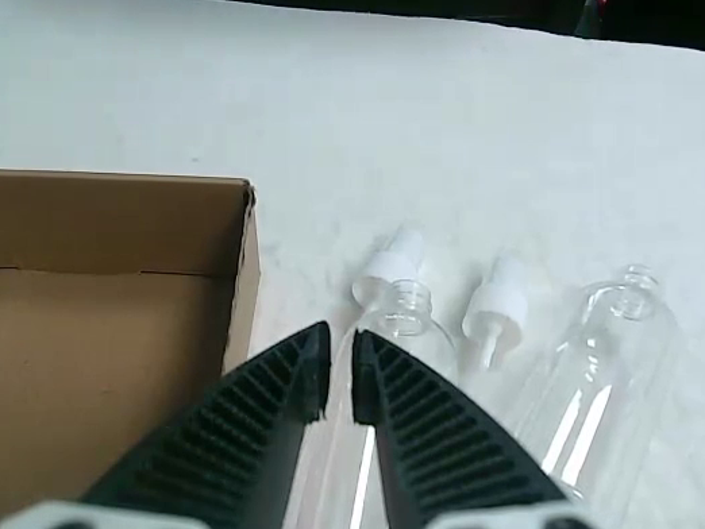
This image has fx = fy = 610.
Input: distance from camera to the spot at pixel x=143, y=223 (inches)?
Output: Depth: 10.1 in.
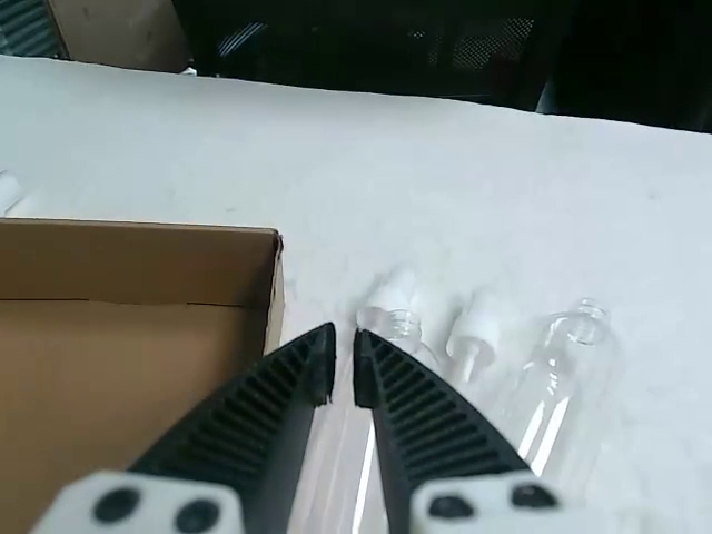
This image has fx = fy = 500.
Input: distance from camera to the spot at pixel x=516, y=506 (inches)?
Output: Depth: 3.0 in.
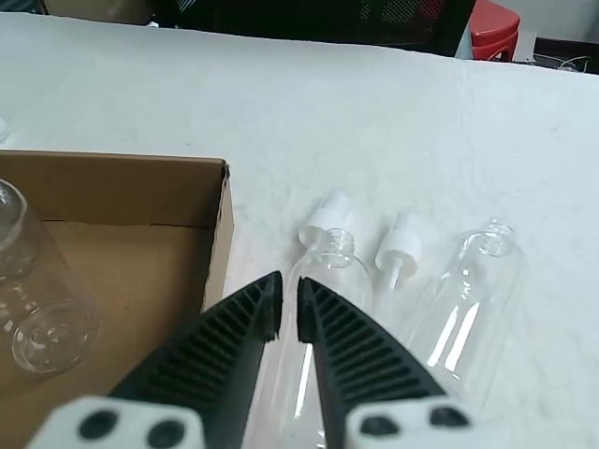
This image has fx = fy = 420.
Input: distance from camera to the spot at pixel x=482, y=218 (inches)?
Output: Depth: 12.0 in.
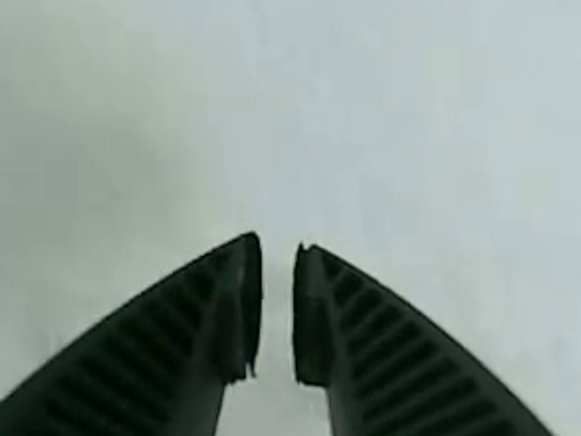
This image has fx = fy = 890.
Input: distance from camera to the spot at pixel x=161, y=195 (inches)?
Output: Depth: 7.9 in.
